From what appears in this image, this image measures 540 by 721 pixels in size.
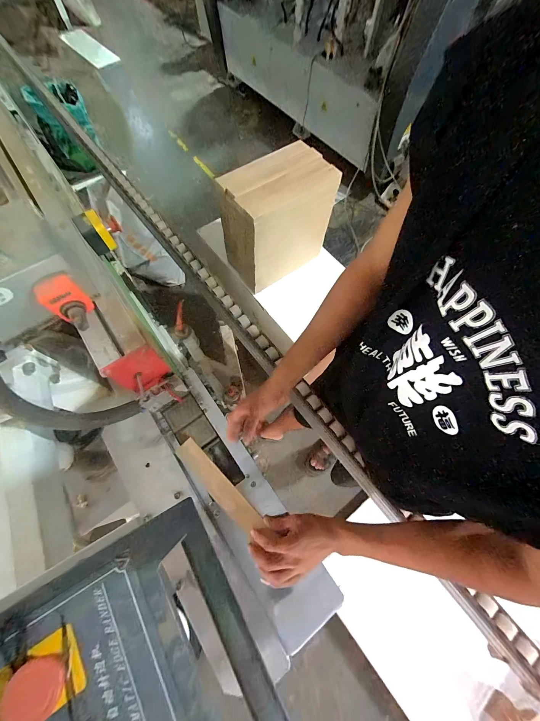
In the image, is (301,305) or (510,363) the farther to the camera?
(301,305)

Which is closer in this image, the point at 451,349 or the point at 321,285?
the point at 451,349

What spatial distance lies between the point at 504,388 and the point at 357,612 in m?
1.626

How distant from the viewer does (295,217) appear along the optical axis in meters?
0.764

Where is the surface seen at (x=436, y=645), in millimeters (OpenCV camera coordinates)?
(756, 1291, 1219)

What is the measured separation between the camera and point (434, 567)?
0.403m

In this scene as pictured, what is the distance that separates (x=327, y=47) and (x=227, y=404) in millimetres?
1990

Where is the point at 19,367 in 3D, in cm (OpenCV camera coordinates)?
(-42.7, 1.1, 45.8)

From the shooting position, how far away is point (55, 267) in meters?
0.394

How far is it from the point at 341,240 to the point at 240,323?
4.981 ft

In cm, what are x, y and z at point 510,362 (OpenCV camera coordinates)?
(19.9, 0.2, 22.3)

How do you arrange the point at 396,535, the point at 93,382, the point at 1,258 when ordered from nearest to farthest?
1. the point at 1,258
2. the point at 396,535
3. the point at 93,382

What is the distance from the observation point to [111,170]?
1079mm

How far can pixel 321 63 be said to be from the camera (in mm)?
1524

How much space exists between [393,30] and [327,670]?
3.090 meters

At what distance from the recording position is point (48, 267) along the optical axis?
388mm

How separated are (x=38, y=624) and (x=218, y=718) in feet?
0.578

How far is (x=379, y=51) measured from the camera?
1.418 metres

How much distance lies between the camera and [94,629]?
0.801ft

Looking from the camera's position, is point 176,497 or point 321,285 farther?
point 321,285

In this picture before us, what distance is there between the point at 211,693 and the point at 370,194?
2495 mm

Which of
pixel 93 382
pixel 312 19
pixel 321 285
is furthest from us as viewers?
pixel 312 19

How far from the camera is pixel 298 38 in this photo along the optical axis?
141.8 cm
